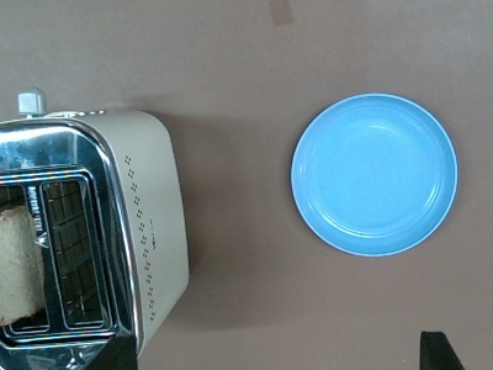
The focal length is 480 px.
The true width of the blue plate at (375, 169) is 19.9 cm.
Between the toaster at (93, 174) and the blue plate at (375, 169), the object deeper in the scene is the blue plate.
